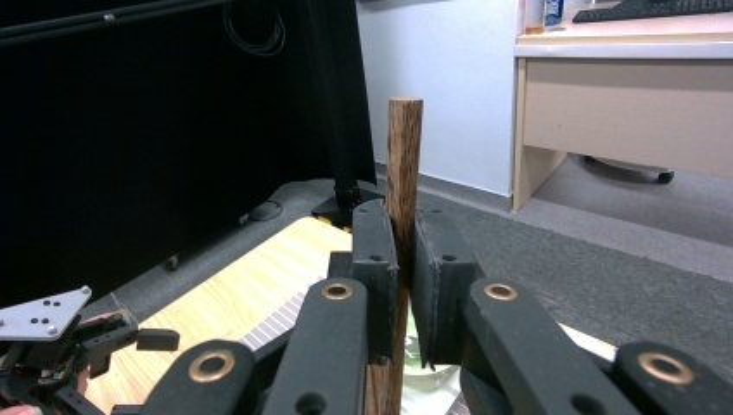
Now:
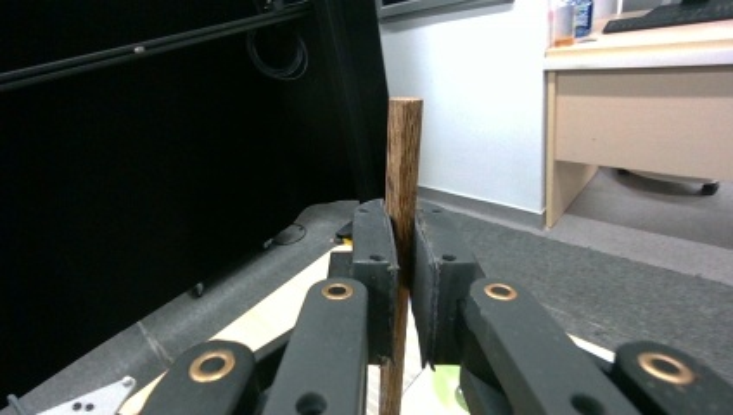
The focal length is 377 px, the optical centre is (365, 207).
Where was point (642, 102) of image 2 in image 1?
[603, 92]
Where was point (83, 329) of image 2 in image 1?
hidden
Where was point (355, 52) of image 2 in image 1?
[332, 31]
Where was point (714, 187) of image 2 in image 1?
[669, 176]
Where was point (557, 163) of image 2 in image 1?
[525, 148]
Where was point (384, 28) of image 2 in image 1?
[362, 7]
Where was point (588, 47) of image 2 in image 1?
[558, 36]
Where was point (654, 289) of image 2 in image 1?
[605, 269]
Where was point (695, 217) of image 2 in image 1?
[650, 203]
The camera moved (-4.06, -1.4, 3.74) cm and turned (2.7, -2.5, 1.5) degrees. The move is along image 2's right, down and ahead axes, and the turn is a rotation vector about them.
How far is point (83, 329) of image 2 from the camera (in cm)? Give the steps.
Same point in image 1: hidden, so can't triangulate
Estimated depth ≈ 131.4 cm
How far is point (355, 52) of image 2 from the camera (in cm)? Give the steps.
Same point in image 1: (332, 31)
Lens distortion: small
Corrected for the turn = (332, 31) rotated by (-2.7, 2.5, -1.5) degrees = (345, 53)
Shift in x = 345 - 355 = -10 px
Pixels from centre = 345 - 365 = -20 px
Depth = (focal length * move right - pixels from centre * move ahead) / shift = (377 * (-4.06) - (-20) * 3.74) / (-10) = (-1530.62 - (-74.8)) / (-10) = -1455.82 / (-10) = 145.6 cm
